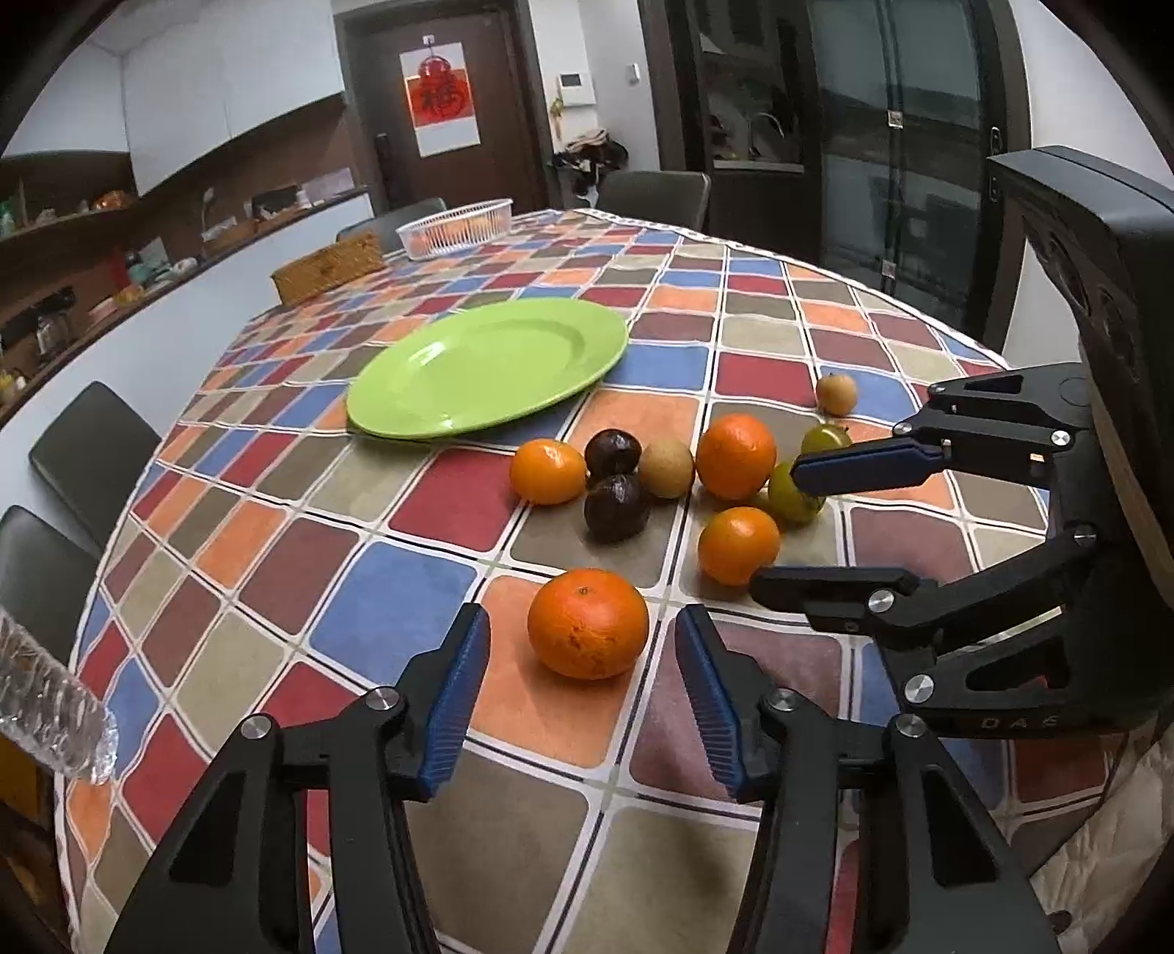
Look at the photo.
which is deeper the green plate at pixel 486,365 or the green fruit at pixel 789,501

The green plate is further away.

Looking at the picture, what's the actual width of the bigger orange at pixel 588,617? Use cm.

I'd estimate 3.9 cm.

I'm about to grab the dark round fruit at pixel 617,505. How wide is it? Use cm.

It measures about 2.9 cm.

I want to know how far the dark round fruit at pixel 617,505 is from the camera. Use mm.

About 191 mm.

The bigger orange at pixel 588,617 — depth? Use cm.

About 13.7 cm from the camera.

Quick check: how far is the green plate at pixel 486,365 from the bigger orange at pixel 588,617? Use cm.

Roughly 25.6 cm.

